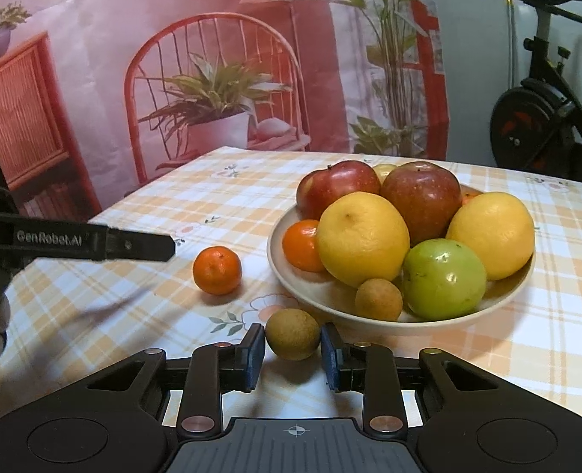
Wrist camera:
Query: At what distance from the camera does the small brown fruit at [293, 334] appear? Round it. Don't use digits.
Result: thirteen centimetres
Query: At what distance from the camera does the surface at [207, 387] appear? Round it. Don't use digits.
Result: seven centimetres
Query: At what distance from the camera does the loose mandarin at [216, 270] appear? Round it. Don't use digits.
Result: twenty-two centimetres
